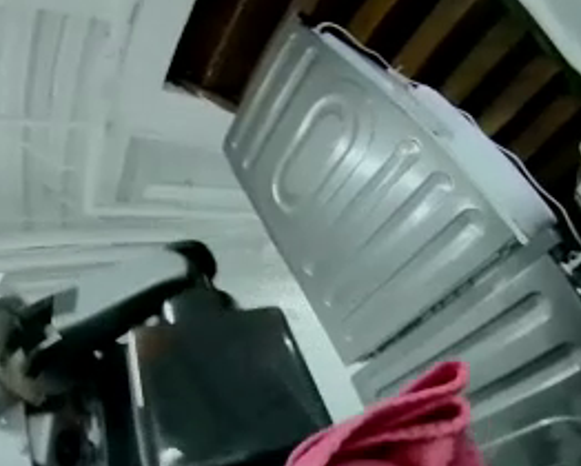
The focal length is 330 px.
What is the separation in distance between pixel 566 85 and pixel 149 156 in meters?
2.33

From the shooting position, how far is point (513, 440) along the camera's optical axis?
16.99 inches

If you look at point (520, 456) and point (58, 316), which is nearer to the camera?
point (58, 316)

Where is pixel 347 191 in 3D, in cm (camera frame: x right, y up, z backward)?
(12.2, 9.2, -74.3)

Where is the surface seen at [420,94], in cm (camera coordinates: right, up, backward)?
(29.2, 33.1, -75.4)

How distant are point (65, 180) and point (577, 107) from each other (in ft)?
9.55

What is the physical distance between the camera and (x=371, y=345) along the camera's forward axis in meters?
0.67

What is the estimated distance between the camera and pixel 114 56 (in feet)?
4.33

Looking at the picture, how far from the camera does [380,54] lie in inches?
63.35

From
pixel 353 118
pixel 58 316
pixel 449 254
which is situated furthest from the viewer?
pixel 353 118

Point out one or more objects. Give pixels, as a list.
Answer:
- dispenser (202,389)

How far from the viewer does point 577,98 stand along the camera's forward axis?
1.54 metres

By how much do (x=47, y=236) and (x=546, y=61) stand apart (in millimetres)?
2765

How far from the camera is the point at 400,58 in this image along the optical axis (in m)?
1.61

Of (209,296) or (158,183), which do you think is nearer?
(209,296)

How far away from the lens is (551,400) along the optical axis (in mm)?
401

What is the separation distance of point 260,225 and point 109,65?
5.122ft

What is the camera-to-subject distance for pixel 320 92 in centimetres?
81.3
